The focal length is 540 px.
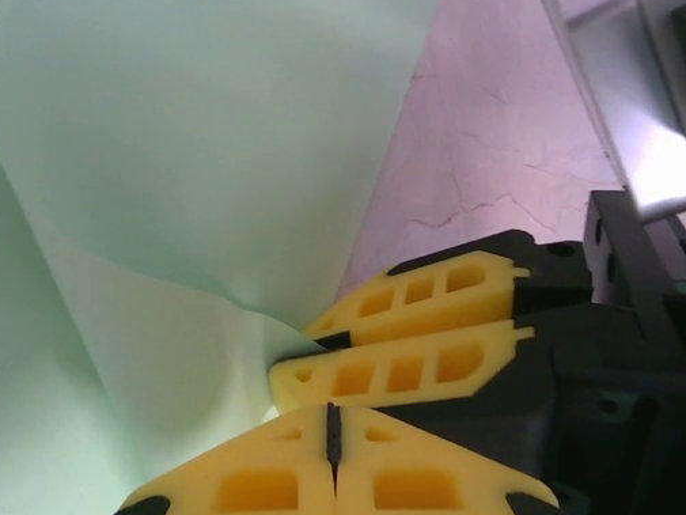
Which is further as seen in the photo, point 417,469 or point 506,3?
point 506,3

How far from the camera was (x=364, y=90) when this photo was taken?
0.471 ft

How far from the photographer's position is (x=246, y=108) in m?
0.117

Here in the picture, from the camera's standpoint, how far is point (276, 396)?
0.129m

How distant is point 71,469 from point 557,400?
0.300 ft

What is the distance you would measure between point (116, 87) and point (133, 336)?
4.8 cm

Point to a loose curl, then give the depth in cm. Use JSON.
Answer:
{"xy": [204, 112], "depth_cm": 10.9}

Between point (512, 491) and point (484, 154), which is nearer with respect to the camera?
point (512, 491)

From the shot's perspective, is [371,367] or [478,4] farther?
[478,4]

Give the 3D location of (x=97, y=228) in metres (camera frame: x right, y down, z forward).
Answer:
(-0.046, -0.005, 0.098)

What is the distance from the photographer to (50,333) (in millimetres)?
95

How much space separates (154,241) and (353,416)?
2.10 inches

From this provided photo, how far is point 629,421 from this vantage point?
88mm

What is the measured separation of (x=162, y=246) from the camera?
0.108m

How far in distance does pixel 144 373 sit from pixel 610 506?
0.092 m

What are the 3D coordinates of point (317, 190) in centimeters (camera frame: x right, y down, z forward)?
(-0.7, -1.7, 13.8)

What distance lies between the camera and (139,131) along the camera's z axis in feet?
0.326

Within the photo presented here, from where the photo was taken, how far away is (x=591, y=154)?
11.11 inches
